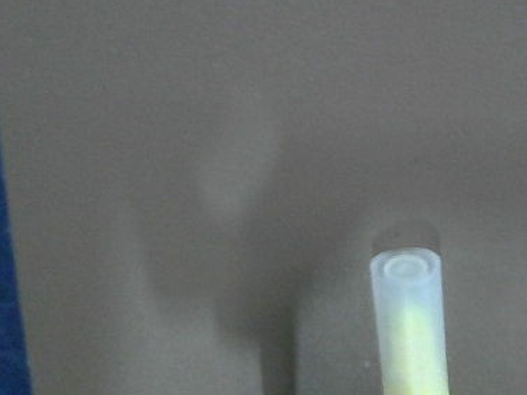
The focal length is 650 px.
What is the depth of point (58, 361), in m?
0.162
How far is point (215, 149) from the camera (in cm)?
14.4
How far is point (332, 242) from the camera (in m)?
0.152
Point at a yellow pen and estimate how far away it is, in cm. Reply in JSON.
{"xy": [406, 281], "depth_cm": 15.0}
